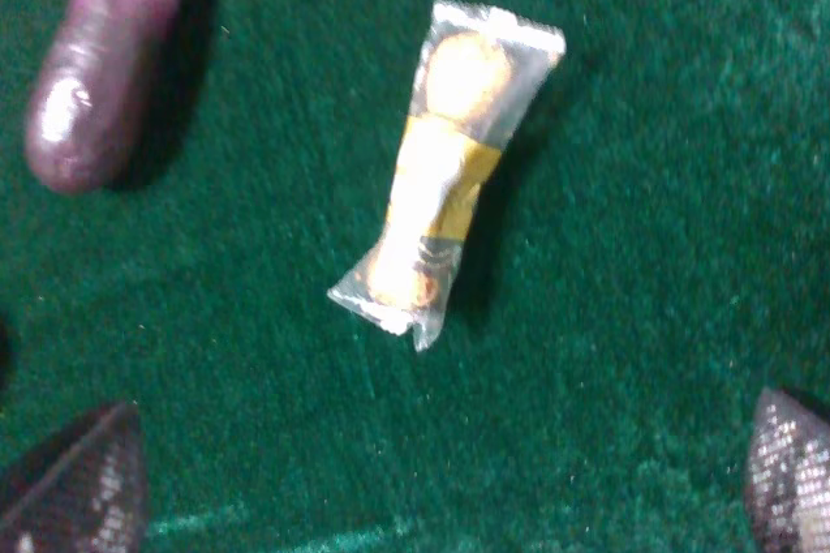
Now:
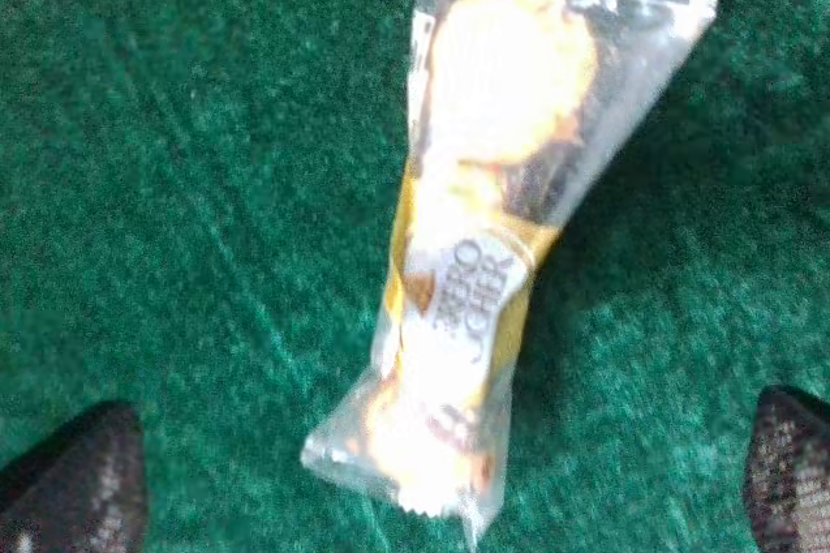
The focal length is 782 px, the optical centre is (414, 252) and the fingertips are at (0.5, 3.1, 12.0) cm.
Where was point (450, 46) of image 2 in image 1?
[438, 59]
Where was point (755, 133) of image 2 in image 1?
[606, 134]
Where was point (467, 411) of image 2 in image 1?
[421, 241]
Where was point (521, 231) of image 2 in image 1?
[461, 143]
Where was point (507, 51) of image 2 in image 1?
[464, 61]
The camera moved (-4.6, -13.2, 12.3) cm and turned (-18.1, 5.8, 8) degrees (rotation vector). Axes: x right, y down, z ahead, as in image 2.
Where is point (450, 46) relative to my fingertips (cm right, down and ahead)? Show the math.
In image 1: (438, 59)
Lens distortion: small
With the camera's turn undone = (438, 59) rotated by (18.1, -5.8, -8) degrees = (306, -233)
Disparity in y = -233 - 46 = -279 px
Pixels from centre = -233 - 252 = -485 px
Depth = (focal length * move down - pixels from centre * move ahead) / disparity = (782 * (-13.2) - (-485) * 12.3) / (-279) = (-10322.4 - (-5965.5)) / (-279) = -4356.9 / (-279) = 15.6 cm
Right of the camera = (x - centre x) * depth / focal length = (450 - 414) * 15.6 / 782 = 0.7 cm
Down from the camera = (y - centre y) * depth / focal length = (46 - 252) * 15.6 / 782 = -4.1 cm
From the fingertips = (right, down, depth) - fingertips = (0.7, -4.1, 15.6) - (0.5, 3.1, 12.0) = (0.2, -7.2, 3.6) cm
If I closed now, would that point be between the fingertips? no
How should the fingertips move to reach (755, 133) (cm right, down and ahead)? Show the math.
In image 1: (606, 134)
Lens distortion: small
With the camera's turn undone = (606, 134) rotated by (18.1, -5.8, -8) degrees = (502, -159)
Disparity in y = -159 - 133 = -292 px
Pixels from centre = -159 - 252 = -411 px
Depth = (focal length * move down - pixels from centre * move ahead) / disparity = (782 * (-13.2) - (-411) * 12.3) / (-292) = (-10322.4 - (-5055.3)) / (-292) = -5267.1 / (-292) = 18.0 cm
Right of the camera = (x - centre x) * depth / focal length = (755 - 414) * 18.0 / 782 = 7.8 cm
Down from the camera = (y - centre y) * depth / focal length = (133 - 252) * 18.0 / 782 = -2.7 cm
From the fingertips = (right, down, depth) - fingertips = (7.8, -2.7, 18.0) - (0.5, 3.1, 12.0) = (7.3, -5.8, 6.0) cm
If I closed now, would that point be between the fingertips? no
